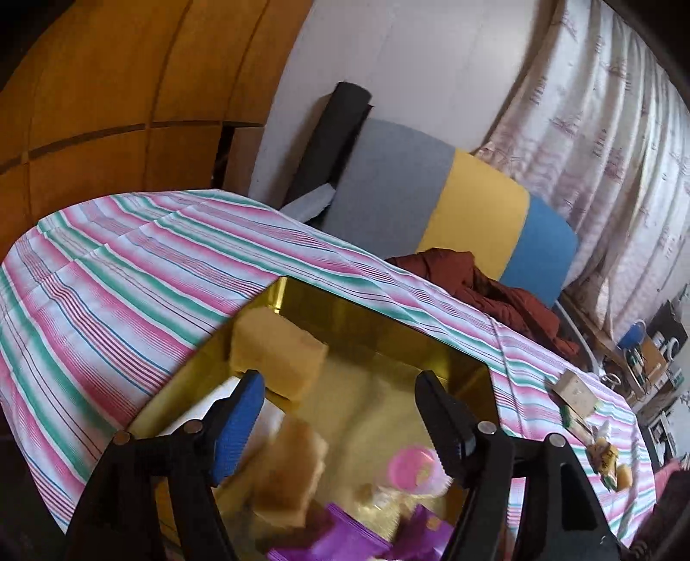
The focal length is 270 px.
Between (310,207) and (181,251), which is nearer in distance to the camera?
(181,251)

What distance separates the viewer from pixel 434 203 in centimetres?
90.8

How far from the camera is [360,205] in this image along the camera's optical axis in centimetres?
95.8

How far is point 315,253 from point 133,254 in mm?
301

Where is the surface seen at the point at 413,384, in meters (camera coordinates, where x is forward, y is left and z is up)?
(0.288, -0.086, -0.096)

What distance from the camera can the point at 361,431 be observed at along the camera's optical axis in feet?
0.735

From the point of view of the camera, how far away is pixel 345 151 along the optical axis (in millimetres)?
974

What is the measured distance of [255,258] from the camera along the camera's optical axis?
39.3 centimetres

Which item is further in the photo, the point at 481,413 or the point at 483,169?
the point at 483,169

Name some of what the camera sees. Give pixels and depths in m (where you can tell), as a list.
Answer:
- white block (221, 395)
- shallow gold tin (380, 332): 0.301 m
- tan sponge (276, 354): 0.209 m
- striped tablecloth (130, 276): 0.268 m

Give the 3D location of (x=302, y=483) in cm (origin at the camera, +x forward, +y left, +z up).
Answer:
(13.2, 2.2, -11.0)

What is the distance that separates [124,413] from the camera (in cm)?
15.2

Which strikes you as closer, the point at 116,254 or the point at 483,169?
the point at 116,254

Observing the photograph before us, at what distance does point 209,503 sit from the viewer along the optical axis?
0.043m

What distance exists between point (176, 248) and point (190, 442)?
374 millimetres

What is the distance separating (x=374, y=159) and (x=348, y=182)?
0.135 m

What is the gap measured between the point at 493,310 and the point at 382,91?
105.1cm

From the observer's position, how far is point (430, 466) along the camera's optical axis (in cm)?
14.0
